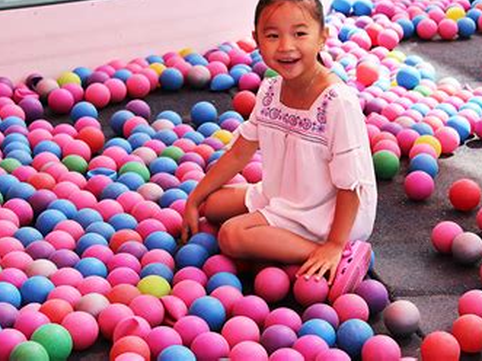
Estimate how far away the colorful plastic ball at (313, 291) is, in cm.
300.0
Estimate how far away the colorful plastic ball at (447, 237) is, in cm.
335.9
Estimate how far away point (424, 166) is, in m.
3.875
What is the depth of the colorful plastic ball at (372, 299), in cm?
301.0
